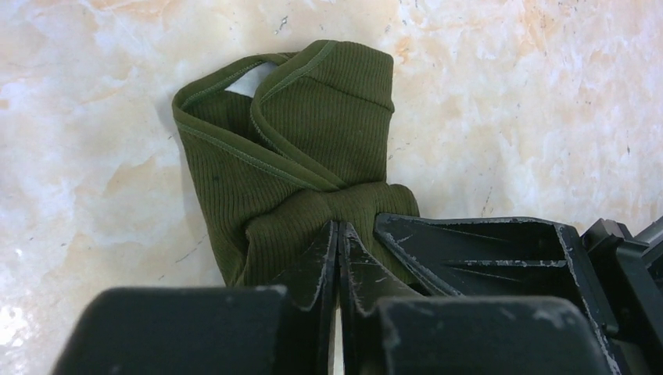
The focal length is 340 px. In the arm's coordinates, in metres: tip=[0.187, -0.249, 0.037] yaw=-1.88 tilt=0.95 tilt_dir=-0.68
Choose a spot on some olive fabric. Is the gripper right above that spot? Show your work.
Olive fabric: at (286, 146)
Going straight down, the gripper lands at: (312, 224)
Error right in the picture ≈ -0.018 m
Error up in the picture ≈ 0.038 m
Picture right, in the arm's axes = (cos(yaw), sin(yaw)) = (cos(-1.88), sin(-1.88)) = (-0.304, -0.953)
Picture up, in the arm's axes = (-sin(yaw), cos(yaw)) = (0.953, -0.304)
Move = error right · picture right + error up · picture up = -0.018 · (-0.304, -0.953) + 0.038 · (0.953, -0.304) = (0.042, 0.006) m
Target = tip + move = (0.187, -0.249) + (0.042, 0.006) = (0.229, -0.243) m
Distance to move = √(0.042² + 0.006²) = 0.042 m
Lined up (within 0.02 m)? 0.042 ≥ 0.02, so no
